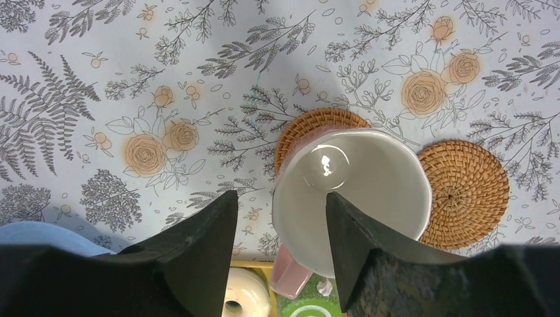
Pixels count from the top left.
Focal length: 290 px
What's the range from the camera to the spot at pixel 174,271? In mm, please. About 65mm.
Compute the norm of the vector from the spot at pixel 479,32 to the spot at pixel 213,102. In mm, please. About 241mm.
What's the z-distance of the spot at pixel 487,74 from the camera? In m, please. About 0.251m.
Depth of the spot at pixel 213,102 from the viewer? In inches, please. About 10.1in.
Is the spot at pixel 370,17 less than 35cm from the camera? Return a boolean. True
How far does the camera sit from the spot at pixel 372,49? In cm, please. About 24.8cm.
